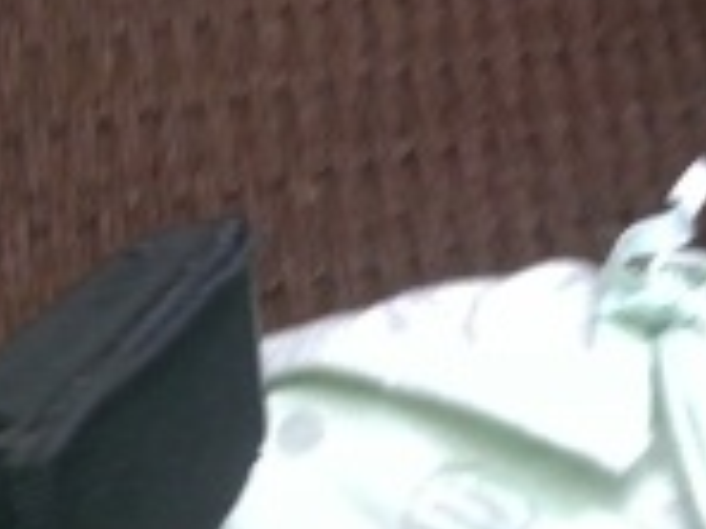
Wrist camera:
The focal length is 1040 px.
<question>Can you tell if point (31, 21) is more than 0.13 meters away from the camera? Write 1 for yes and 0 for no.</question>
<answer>1</answer>
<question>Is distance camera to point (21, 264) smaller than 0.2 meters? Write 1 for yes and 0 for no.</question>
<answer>0</answer>
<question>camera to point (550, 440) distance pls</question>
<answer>About 0.206 meters.</answer>
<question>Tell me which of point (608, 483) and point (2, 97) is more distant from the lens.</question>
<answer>Point (2, 97).</answer>
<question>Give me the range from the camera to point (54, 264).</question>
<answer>About 0.250 meters.</answer>
